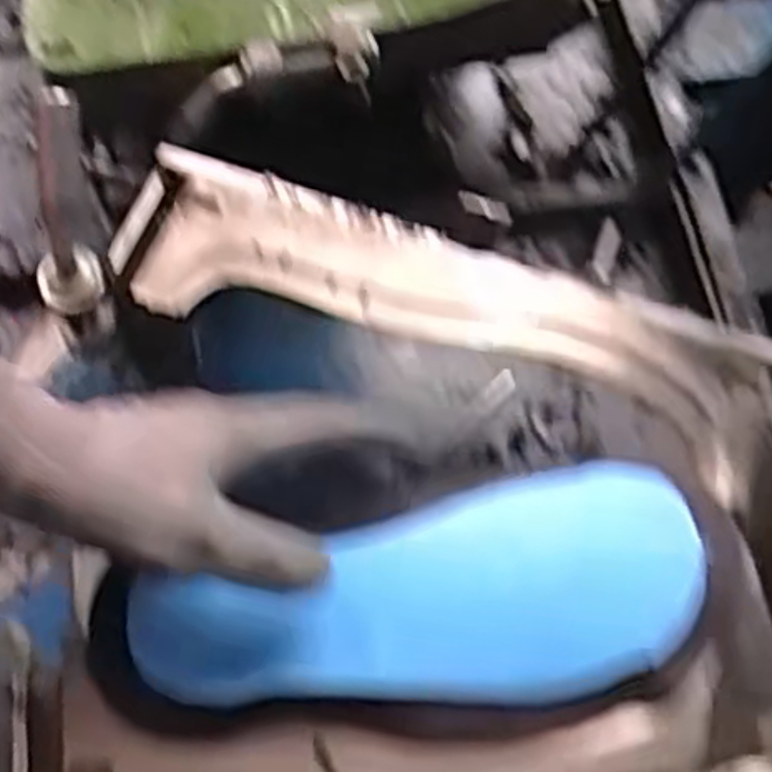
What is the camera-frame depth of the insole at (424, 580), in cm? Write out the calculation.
Edges: (150, 689), (706, 550)
Actual span across the line of sight: about 24.7 cm
Apparent span = sqrt((706 - 150)^2 + (689 - 550)^2) = 573 px
Focal length: about 1090 px
Distance from the camera = focal length * actual span / apparent span = 1090 * 24.7 / 573 = 47.0 cm
